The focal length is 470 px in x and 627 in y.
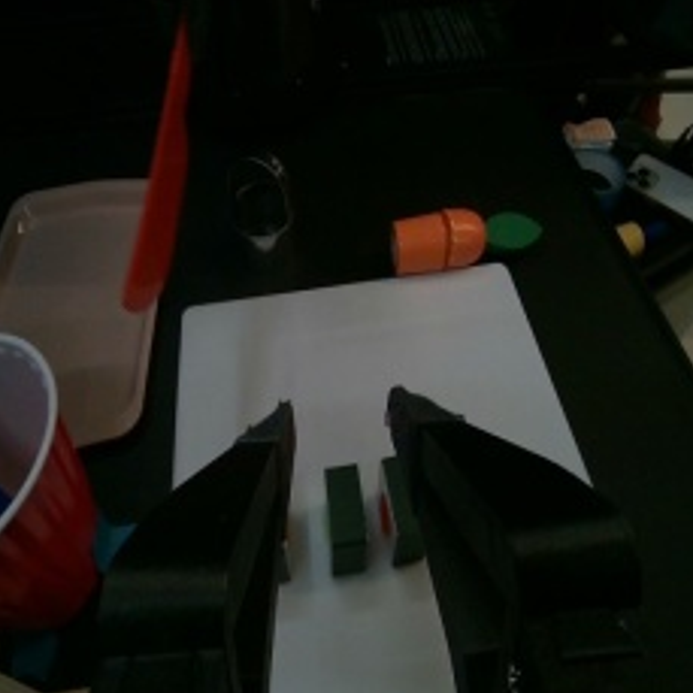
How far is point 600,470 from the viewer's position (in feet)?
0.984

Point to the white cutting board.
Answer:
[400,361]

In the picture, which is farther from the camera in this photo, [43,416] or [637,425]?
[637,425]

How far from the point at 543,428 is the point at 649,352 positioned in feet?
0.333

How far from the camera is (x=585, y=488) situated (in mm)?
84

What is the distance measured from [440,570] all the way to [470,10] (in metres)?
0.594

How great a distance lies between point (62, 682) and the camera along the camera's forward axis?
24.3 cm

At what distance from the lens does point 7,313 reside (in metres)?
0.367

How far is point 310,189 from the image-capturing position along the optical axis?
0.433 metres

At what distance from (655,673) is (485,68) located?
533 millimetres

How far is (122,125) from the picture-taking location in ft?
1.601

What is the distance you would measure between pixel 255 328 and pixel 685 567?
29.7 cm

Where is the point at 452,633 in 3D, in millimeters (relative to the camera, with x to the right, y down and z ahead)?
(24, 49, 105)

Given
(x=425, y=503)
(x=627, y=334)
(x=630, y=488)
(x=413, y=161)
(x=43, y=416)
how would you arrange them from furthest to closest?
(x=413, y=161), (x=627, y=334), (x=630, y=488), (x=43, y=416), (x=425, y=503)

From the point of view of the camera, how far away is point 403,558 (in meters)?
0.266

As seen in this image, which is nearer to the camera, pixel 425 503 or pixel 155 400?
pixel 425 503

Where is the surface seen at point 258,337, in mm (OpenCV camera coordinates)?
(-66, -5, 351)

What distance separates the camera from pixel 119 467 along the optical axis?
0.302m
